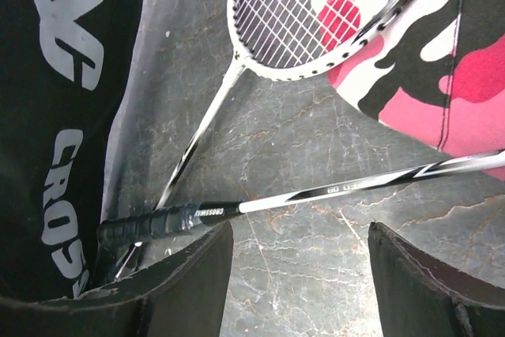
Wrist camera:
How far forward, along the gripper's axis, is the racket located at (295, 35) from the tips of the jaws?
Around 12.8 cm forward.
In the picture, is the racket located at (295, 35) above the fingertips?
Yes.
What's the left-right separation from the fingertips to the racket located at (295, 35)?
Approximately 0.4 cm to the left.
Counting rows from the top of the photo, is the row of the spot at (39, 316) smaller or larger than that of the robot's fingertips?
The row number is larger for the spot at (39, 316).
